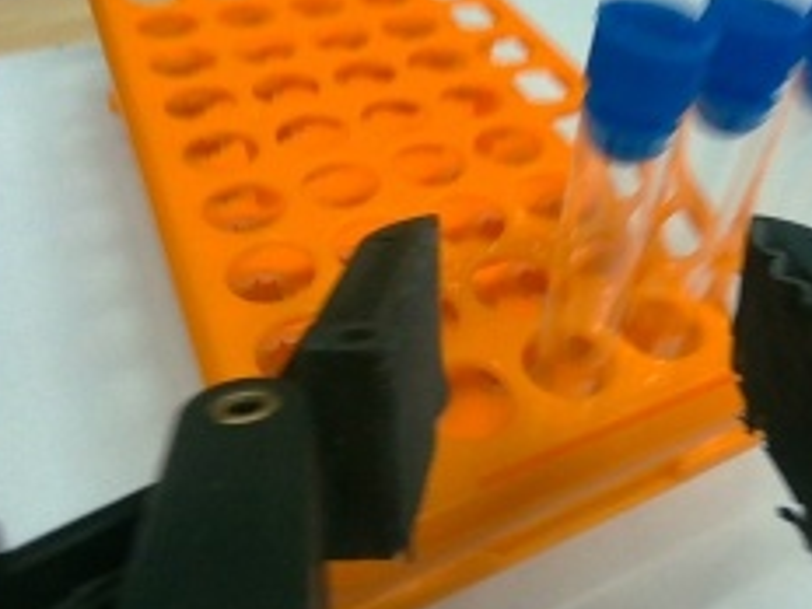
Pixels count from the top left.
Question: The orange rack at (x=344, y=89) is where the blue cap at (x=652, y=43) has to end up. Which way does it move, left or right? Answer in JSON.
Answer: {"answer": "left"}

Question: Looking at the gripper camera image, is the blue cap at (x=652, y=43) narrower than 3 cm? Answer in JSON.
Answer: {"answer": true}

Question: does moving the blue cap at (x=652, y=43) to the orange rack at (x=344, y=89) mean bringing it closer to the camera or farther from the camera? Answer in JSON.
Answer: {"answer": "farther"}

